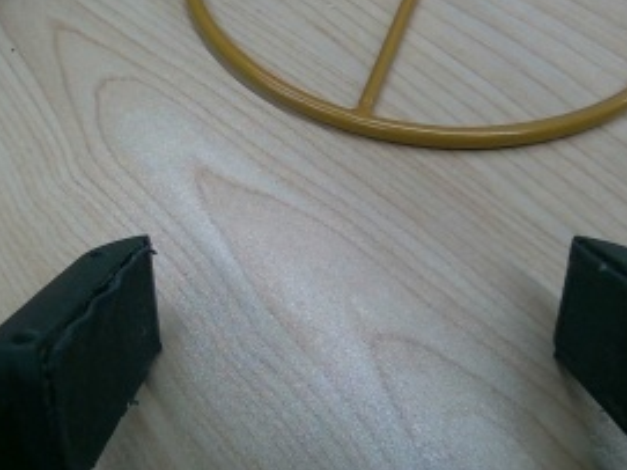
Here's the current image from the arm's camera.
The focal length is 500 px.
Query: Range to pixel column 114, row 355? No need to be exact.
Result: Pixel column 114, row 355 sits about 7 cm away.
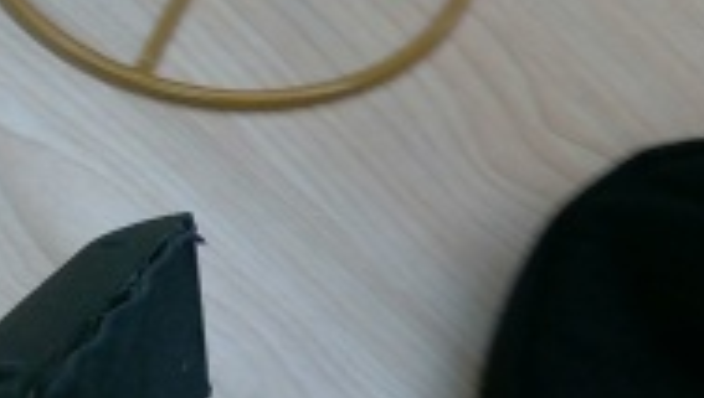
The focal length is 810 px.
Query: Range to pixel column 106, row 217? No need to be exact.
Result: Pixel column 106, row 217 sits about 21 cm away.
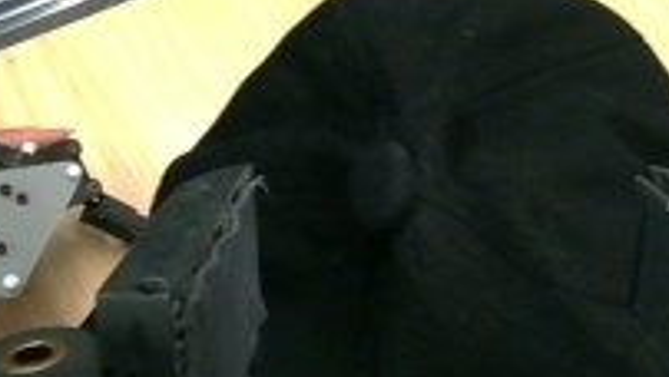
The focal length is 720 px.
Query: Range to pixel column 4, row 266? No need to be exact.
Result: Pixel column 4, row 266 sits about 28 cm away.
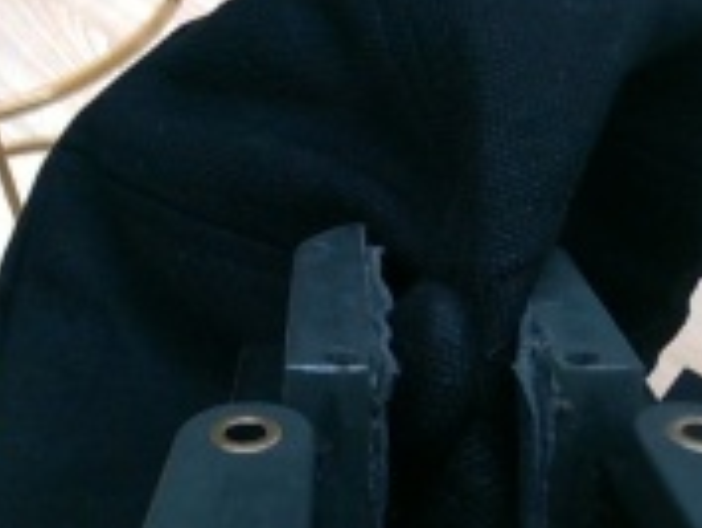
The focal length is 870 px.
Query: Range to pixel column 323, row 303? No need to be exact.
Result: Pixel column 323, row 303 sits about 9 cm away.
